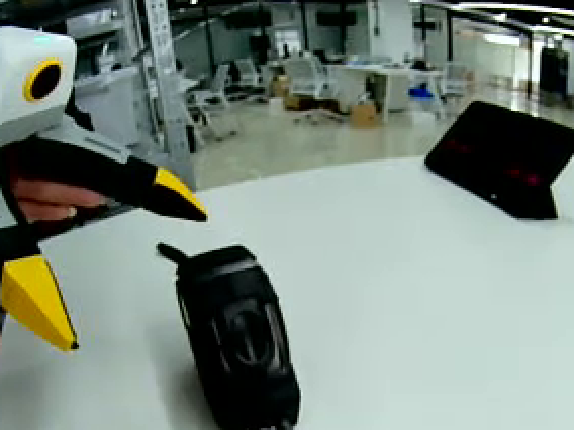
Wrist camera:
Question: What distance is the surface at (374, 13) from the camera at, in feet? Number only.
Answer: 17.8

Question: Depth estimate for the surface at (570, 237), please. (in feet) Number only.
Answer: 1.3

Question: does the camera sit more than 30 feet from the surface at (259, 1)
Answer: No

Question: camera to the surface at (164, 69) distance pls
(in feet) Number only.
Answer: 3.3

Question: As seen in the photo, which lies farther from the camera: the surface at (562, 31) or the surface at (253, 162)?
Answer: surface at (562, 31)

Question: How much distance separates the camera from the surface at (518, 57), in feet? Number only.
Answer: 17.3

